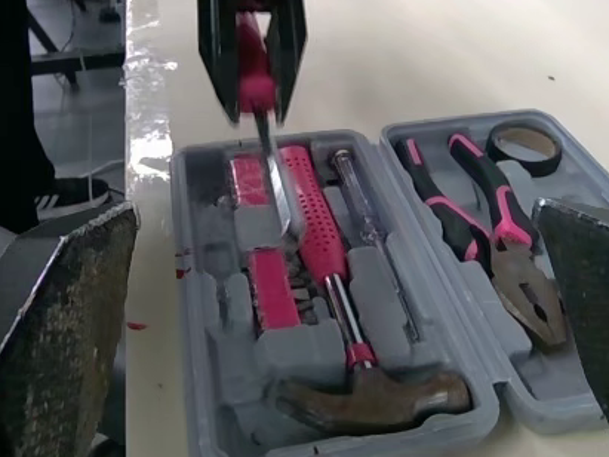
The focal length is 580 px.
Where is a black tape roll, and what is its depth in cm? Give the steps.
Location: (510, 138)
Edge pixels: (491, 133), (560, 161)
Span in the image = sqrt((560 - 491)**2 + (161 - 133)**2) = 74 px
Real span ~ 4.3 cm
Distance = focal length * real span / span in the image = 580 * 4.3 / 74 = 33.7 cm
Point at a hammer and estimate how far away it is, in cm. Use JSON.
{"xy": [378, 405], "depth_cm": 22.2}
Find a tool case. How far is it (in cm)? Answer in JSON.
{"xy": [249, 447], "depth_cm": 21.6}
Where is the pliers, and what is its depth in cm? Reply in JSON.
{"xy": [504, 251], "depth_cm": 28.2}
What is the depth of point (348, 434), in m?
0.22
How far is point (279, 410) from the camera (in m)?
0.23
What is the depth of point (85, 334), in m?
0.08
